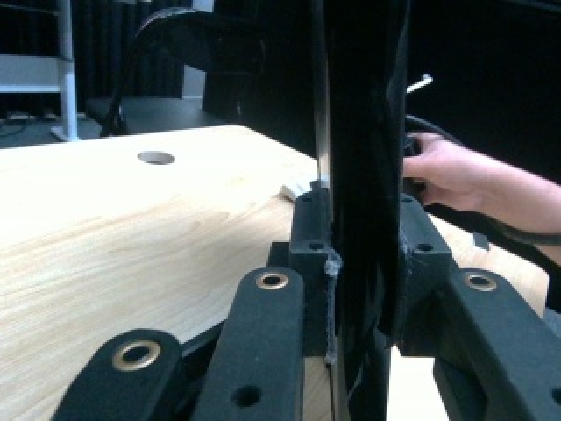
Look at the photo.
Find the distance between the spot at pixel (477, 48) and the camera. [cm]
I'd estimate 100.4 cm.
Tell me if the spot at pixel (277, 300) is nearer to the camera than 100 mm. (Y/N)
Y
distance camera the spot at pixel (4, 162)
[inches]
The camera is 18.2 in from the spot at pixel (4, 162).
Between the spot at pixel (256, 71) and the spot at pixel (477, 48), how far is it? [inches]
It's about 25.3 in.
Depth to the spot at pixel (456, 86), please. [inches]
Around 41.6 in.
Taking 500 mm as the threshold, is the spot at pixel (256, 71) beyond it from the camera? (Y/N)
Y
